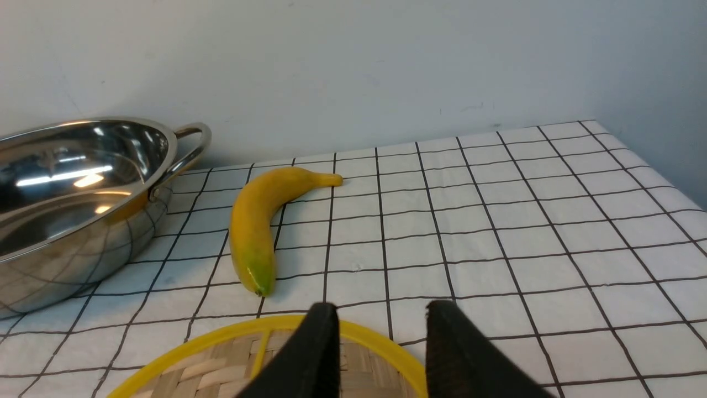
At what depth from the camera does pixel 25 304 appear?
14.85 inches

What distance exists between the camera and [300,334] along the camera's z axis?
0.098 m

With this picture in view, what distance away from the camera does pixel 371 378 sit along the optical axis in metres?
0.284

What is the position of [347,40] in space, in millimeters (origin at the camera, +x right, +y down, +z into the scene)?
(-17, -171, 512)

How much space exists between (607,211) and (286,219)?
28.3 cm

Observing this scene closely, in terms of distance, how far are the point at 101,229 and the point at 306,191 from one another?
0.624ft

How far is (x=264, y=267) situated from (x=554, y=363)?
0.689 feet

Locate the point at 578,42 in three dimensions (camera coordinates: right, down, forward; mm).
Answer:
(225, -173, 529)

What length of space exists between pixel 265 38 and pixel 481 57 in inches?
8.86

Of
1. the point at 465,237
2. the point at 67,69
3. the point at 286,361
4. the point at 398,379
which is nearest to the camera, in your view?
the point at 286,361

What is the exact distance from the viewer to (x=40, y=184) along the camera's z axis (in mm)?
531

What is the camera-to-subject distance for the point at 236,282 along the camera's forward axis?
40.0 cm

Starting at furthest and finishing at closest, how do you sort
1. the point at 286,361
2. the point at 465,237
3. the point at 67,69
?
the point at 67,69, the point at 465,237, the point at 286,361

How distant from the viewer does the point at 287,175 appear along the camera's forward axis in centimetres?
48.6

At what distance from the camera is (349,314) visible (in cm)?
35.5

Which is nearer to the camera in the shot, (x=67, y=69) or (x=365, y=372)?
(x=365, y=372)

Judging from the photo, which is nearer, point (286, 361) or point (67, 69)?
point (286, 361)

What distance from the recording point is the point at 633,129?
59.5 centimetres

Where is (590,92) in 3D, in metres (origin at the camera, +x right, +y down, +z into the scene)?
(0.252, -0.130, 0.562)

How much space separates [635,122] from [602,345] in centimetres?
37.5

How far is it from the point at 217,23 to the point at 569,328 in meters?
0.417

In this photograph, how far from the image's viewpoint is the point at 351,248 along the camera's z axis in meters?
0.421

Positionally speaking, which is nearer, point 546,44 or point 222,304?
point 222,304
